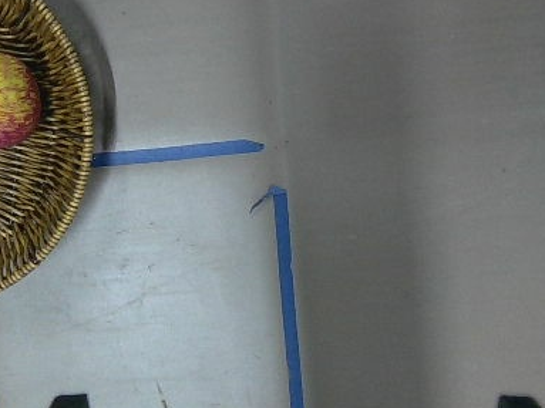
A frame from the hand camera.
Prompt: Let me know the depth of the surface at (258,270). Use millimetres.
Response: Roughly 481 mm.

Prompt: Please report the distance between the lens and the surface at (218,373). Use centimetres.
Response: Estimated at 49.3 cm.

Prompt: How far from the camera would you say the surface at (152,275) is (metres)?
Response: Approximately 0.478 m.

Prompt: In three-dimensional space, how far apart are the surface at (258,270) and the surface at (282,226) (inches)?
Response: The distance is about 1.5 in.

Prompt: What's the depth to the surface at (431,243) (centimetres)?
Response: 48.2 cm.

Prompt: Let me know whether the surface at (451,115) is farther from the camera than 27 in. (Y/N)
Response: N.

